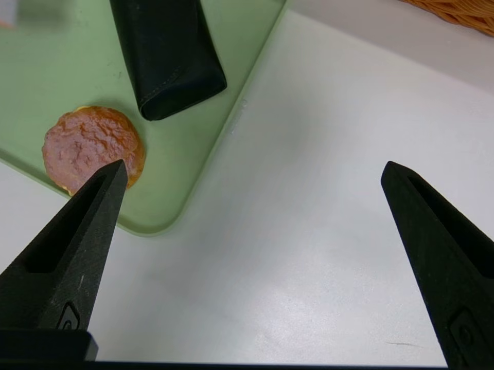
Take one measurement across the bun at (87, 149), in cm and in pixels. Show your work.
Actual size ≈ 7.3 cm
Opposite edges: (42, 156), (142, 142)
Size in the image = sqrt((142 - 42)^2 + (156 - 142)^2) = 101 px
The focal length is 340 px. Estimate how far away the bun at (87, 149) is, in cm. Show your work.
Depth = focal length * actual size / size in the image = 340 * 7.3 / 101 = 24.6 cm
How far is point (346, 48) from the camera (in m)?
0.273
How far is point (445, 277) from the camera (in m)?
0.077
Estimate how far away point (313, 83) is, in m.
0.275
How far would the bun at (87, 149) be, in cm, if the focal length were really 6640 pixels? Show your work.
Depth = focal length * actual size / size in the image = 6640 * 7.3 / 101 = 479.9 cm
